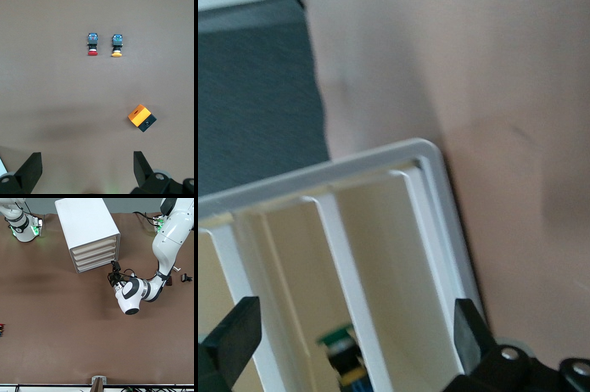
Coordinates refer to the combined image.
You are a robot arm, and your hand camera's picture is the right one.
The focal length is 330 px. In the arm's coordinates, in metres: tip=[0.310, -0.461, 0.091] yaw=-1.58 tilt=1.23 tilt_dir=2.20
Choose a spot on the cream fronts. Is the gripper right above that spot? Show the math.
Cream fronts: pixel (392, 265)
Going straight down, the gripper lands at: (514, 249)
Gap right in the image ≈ -0.067 m
Gap up in the image ≈ -0.067 m
Image right, in the arm's axes = (cos(yaw), sin(yaw)) = (cos(-1.58), sin(-1.58)) = (-0.009, -1.000)
Image up, in the arm's axes = (-sin(yaw), cos(yaw)) = (1.000, -0.009)
Move = gap right · image right + gap up · image up = -0.067 · (-0.009, -1.000) + (-0.067) · (1.000, -0.009) = (-0.066, 0.068) m
Goal = tip + move = (0.310, -0.461) + (-0.066, 0.068) = (0.244, -0.393) m
Distance to move = √((-0.066)² + 0.068²) = 0.095 m
Lined up (within 0.02 m)? 0.095 ≥ 0.02, so no
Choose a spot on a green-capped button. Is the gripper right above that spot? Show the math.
Green-capped button: pixel (341, 362)
Going straight down, the gripper lands at: (514, 249)
Gap right in the image ≈ -0.049 m
Gap up in the image ≈ -0.150 m
Image right, in the arm's axes = (cos(yaw), sin(yaw)) = (cos(-1.58), sin(-1.58)) = (-0.009, -1.000)
Image up, in the arm's axes = (-sin(yaw), cos(yaw)) = (1.000, -0.009)
Move = gap right · image right + gap up · image up = -0.049 · (-0.009, -1.000) + (-0.150) · (1.000, -0.009) = (-0.150, 0.050) m
Goal = tip + move = (0.310, -0.461) + (-0.150, 0.050) = (0.160, -0.411) m
Distance to move = √((-0.150)² + 0.050²) = 0.158 m
Lined up (within 0.02 m)? 0.158 ≥ 0.02, so no
